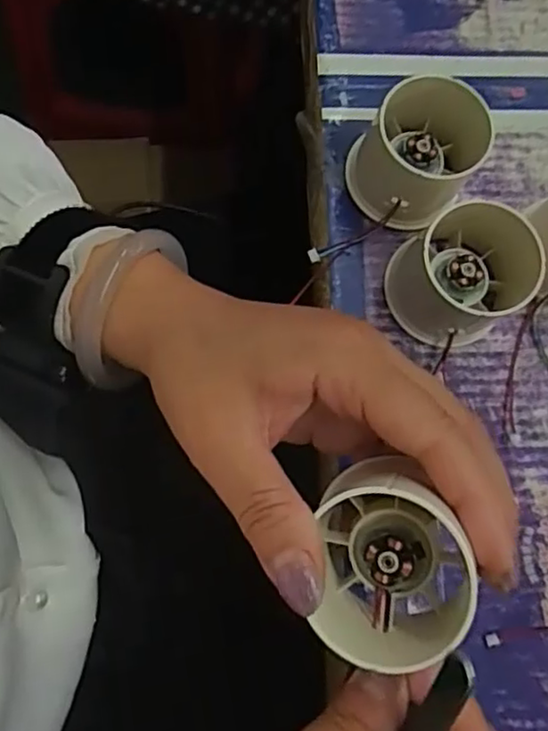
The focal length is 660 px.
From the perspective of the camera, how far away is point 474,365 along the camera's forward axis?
0.318 m

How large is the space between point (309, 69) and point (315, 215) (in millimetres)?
84

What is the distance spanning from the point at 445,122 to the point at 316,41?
0.087 m

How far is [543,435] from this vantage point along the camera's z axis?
0.316 metres

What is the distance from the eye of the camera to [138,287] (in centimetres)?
25.1

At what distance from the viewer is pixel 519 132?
0.340 m

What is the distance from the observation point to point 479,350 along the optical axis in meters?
0.320

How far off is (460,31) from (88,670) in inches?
14.64

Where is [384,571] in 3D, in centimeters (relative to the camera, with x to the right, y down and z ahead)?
(3.3, 6.3, 21.0)

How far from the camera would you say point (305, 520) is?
19.2 cm

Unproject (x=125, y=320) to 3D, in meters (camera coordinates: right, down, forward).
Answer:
(-0.057, -0.018, 0.247)

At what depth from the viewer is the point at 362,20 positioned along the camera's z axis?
340mm

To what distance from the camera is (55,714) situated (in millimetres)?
292

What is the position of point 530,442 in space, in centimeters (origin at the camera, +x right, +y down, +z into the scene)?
(11.7, 3.4, 31.4)

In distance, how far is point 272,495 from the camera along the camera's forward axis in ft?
0.637

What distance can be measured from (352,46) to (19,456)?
26.6cm

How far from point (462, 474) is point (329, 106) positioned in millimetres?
214
